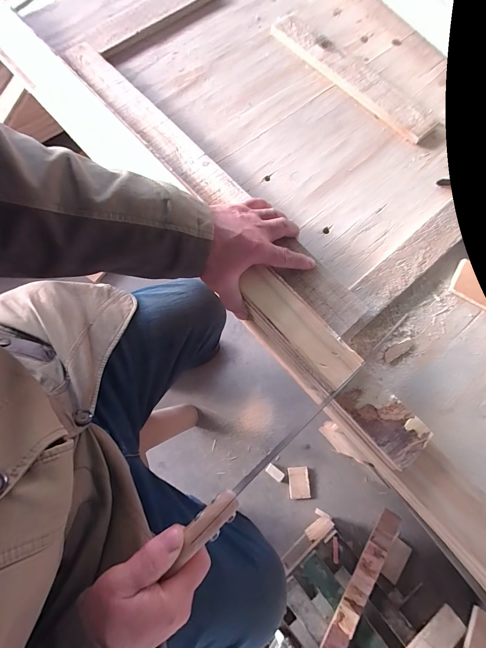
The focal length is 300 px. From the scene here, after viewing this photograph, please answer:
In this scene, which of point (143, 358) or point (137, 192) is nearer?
point (137, 192)

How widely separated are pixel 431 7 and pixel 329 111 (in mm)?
546

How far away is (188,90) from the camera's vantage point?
52.8 centimetres

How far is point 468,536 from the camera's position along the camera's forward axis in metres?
0.34

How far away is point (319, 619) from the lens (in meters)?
0.71

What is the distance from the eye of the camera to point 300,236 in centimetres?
45.3

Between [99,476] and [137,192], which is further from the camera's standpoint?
[99,476]

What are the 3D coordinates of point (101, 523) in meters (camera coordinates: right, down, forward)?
(-0.153, 0.215, 0.323)

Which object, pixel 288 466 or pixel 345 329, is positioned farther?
pixel 288 466

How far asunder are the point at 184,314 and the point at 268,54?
1.724 ft

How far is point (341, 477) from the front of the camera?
913 millimetres

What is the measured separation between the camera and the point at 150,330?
0.49 metres

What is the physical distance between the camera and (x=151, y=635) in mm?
242

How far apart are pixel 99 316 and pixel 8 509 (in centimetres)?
30.0

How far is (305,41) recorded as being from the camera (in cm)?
57.2

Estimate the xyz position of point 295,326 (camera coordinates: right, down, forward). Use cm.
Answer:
(6.3, 0.3, 35.8)

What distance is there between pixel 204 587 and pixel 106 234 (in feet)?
1.54

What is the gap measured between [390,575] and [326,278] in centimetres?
91.3

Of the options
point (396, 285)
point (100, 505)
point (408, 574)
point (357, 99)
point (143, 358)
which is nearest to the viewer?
point (100, 505)

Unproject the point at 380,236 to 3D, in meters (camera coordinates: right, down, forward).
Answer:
(0.210, -0.134, 0.459)

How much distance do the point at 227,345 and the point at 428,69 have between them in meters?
0.82

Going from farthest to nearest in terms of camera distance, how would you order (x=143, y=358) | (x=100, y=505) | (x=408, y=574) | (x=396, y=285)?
(x=408, y=574) > (x=143, y=358) > (x=396, y=285) > (x=100, y=505)

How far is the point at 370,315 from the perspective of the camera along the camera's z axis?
401mm
